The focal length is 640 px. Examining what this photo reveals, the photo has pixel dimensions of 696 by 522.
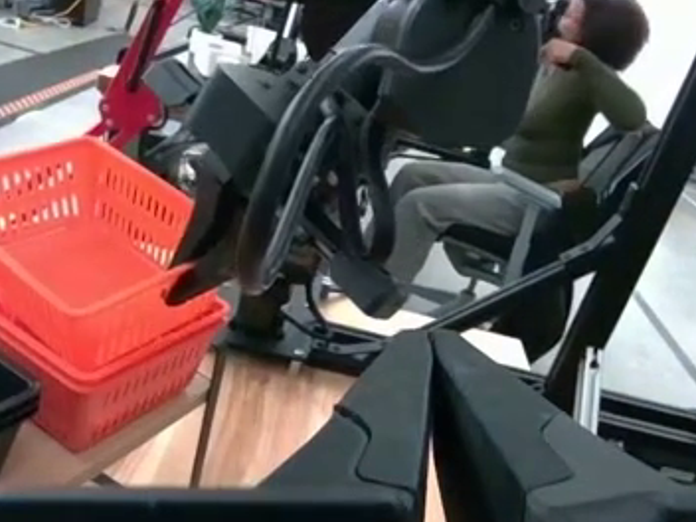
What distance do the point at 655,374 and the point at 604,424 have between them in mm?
2185

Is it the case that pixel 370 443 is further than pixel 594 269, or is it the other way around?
pixel 594 269

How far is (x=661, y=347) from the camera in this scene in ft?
9.533

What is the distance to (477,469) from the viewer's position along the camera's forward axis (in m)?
0.073

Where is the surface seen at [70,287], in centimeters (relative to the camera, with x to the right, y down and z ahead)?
(-18.0, 1.7, 42.5)

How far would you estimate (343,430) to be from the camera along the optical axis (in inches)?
2.73

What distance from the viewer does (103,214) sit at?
46.9cm

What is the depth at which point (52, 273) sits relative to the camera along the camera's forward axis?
430 millimetres

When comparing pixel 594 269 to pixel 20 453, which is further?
pixel 594 269

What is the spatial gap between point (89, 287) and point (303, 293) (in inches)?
14.54

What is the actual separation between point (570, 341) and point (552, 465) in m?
0.711

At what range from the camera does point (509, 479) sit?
63 millimetres

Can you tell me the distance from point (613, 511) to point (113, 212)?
46.3 cm

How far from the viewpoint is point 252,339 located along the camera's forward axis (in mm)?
734

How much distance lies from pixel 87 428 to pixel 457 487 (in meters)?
0.316

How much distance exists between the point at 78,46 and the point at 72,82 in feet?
3.038

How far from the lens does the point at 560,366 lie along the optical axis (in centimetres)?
73.9

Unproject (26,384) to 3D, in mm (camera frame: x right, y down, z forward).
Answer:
(-151, 58, 309)

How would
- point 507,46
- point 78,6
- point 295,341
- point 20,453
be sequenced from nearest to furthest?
point 507,46, point 20,453, point 295,341, point 78,6

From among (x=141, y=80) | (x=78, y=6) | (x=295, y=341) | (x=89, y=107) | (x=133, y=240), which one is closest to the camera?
(x=133, y=240)

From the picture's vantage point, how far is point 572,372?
733 millimetres

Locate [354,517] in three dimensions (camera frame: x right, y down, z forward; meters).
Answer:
(0.000, 0.014, 0.034)

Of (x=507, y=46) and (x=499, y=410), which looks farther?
(x=507, y=46)
